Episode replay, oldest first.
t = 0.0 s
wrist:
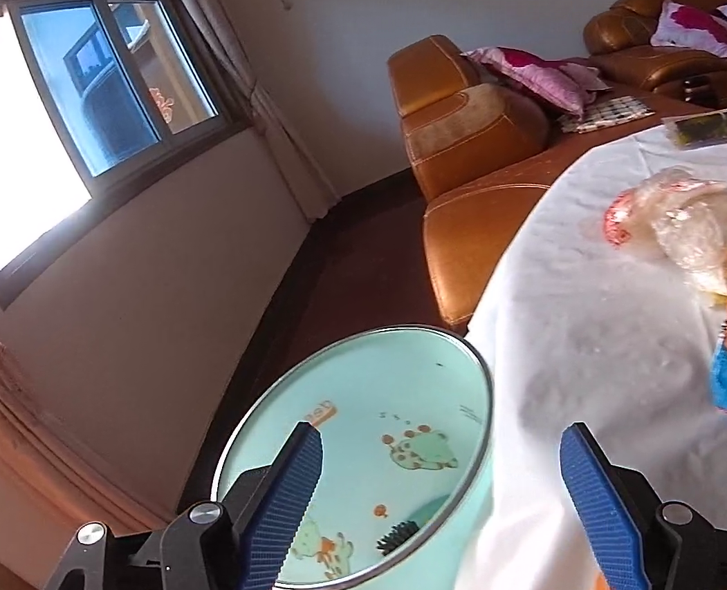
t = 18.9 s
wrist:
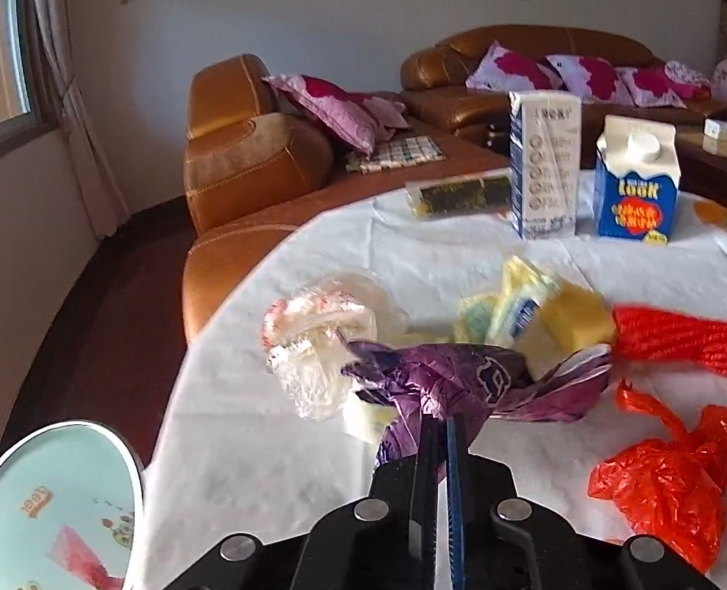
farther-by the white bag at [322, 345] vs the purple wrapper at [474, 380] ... 0.05 meters
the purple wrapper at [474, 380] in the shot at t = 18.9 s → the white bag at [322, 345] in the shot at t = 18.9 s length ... 0.08 meters
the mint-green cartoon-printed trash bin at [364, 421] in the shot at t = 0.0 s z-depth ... 0.40 meters
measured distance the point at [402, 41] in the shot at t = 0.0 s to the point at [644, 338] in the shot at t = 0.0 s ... 2.63 meters
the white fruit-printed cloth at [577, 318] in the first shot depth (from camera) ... 0.22 meters
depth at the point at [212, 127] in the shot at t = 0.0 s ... 2.09 meters
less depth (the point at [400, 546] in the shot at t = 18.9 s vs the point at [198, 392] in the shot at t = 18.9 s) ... the point at [400, 546] in the shot at t = 18.9 s
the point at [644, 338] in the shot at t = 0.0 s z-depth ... 0.19 meters
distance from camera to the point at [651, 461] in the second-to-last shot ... 0.13 meters
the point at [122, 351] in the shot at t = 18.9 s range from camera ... 1.49 meters
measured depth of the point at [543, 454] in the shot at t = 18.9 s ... 0.19 meters
